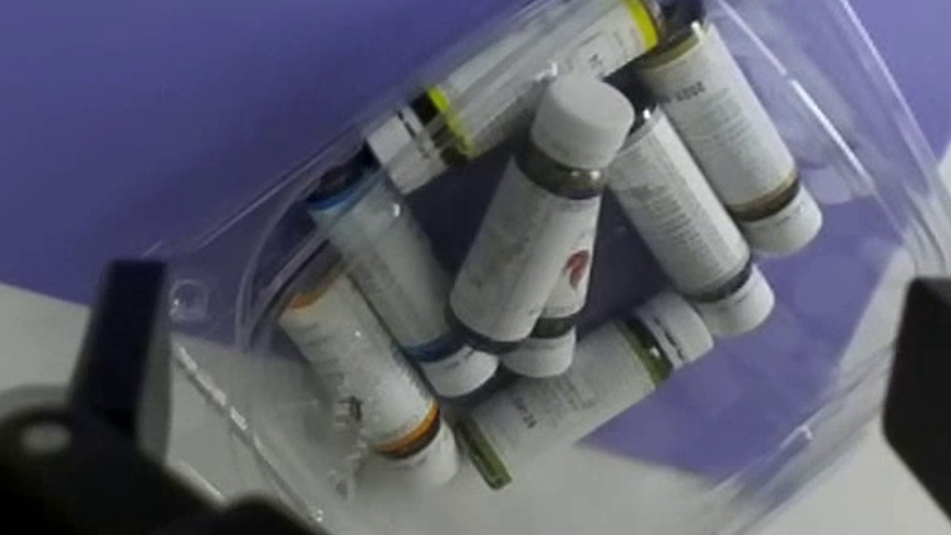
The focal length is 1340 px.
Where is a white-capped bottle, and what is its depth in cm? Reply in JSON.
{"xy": [526, 420], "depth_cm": 39.1}
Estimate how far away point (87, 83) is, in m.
0.365
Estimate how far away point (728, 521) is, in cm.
44.2
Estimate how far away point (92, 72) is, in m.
0.365
